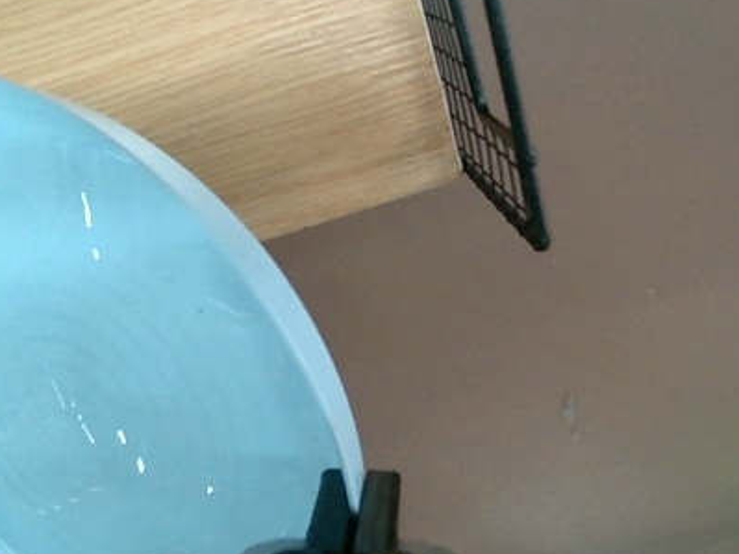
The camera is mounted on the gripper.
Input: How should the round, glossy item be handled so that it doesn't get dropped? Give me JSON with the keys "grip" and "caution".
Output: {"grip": "pinch the rim firmly, with one jaw on each side", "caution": "keep it level and move slowly, since the smooth surface could slip"}
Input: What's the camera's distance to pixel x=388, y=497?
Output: 14.6 cm
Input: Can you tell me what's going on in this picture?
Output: A gripper's dark jaws are at the rim of a round, glossy light-blue dish, with a light wood-grain surface and a black wire-mesh object beyond it against a plain brownish background.
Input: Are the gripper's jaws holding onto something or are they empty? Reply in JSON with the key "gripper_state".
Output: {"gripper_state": "holding something"}
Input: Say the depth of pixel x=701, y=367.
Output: 52.2 cm
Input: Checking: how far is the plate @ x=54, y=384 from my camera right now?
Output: 19.6 cm
